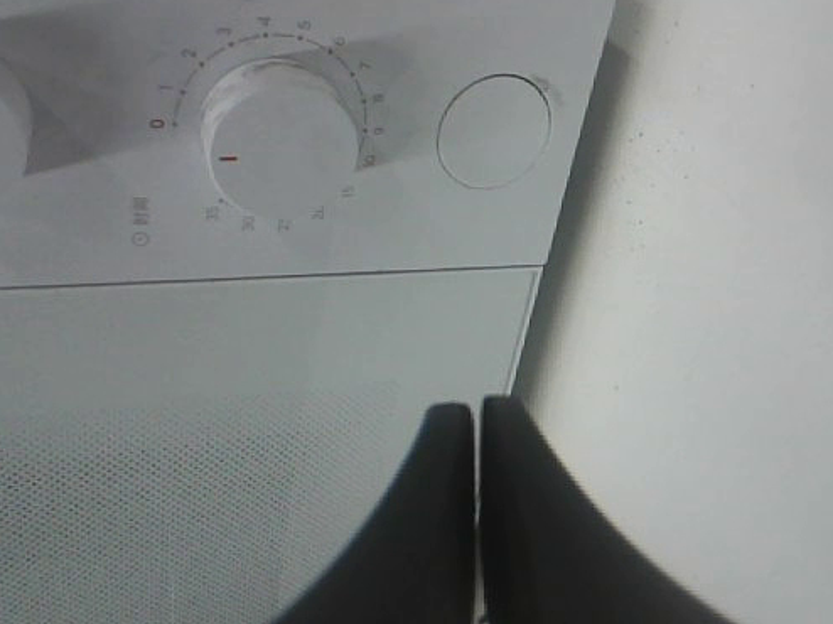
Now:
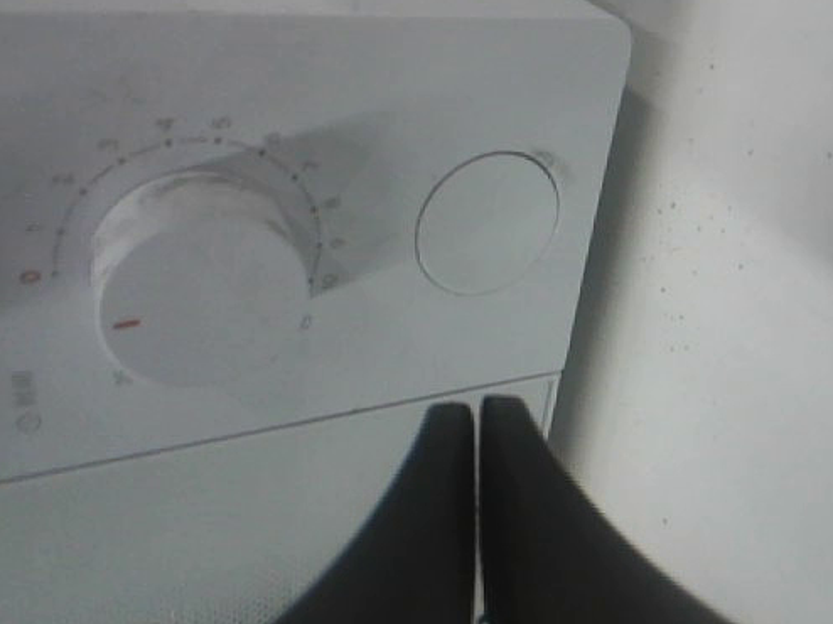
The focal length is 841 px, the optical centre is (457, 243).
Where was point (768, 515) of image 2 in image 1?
[687, 359]
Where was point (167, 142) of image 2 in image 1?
[264, 34]
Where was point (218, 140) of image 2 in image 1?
[300, 38]
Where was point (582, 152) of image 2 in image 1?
[571, 83]
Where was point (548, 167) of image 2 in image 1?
[544, 92]
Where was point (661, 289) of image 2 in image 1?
[626, 200]
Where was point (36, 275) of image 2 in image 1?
[161, 123]
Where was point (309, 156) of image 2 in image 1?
[364, 58]
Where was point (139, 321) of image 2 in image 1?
[237, 158]
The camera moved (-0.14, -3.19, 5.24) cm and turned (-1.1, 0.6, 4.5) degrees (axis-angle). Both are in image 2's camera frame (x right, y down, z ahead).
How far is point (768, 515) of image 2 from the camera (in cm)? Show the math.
Same point in image 1: (687, 359)
Lens distortion: small
Without the rotation = (687, 359) rotated by (1.1, -0.6, -4.5) degrees = (685, 324)
Shift in y = 324 - 515 = -191 px
Pixels from centre = 324 - 243 = 81 px
Depth = (focal length * move down - pixels from centre * move ahead) / shift = (841 * (-3.19) - 81 * 5.24) / (-191) = (-2682.79 - 424.44) / (-191) = -3107.23 / (-191) = 16.3 cm
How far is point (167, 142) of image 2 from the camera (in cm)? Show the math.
Same point in image 1: (264, 34)
Lens distortion: small
Without the rotation = (264, 34) rotated by (1.1, -0.6, -4.5) degrees = (237, 33)
Shift in y = 33 - 142 = -109 px
Pixels from centre = 33 - 243 = -210 px
Depth = (focal length * move down - pixels from centre * move ahead) / shift = (841 * (-3.19) - (-210) * 5.24) / (-109) = (-2682.79 - (-1100.4)) / (-109) = -1582.39 / (-109) = 14.5 cm
